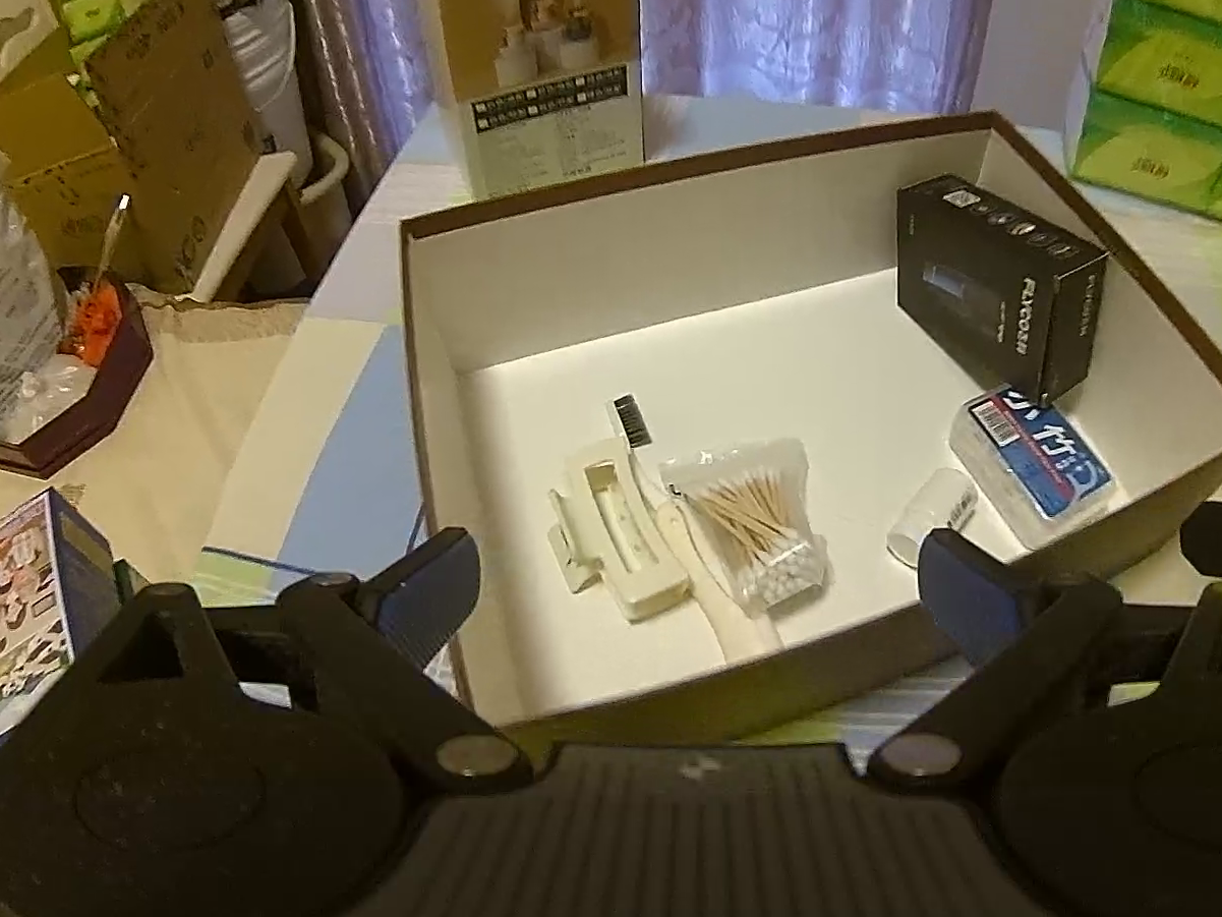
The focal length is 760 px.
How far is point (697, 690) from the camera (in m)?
0.212
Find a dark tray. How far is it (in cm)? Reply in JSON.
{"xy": [66, 407], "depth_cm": 66.9}
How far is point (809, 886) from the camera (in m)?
0.045
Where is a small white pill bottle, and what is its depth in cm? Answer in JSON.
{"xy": [936, 509], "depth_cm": 34.5}
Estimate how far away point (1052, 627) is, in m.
0.083
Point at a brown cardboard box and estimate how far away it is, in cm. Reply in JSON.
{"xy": [1206, 356], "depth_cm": 29.8}
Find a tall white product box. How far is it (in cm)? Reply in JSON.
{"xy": [534, 41], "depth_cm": 44.8}
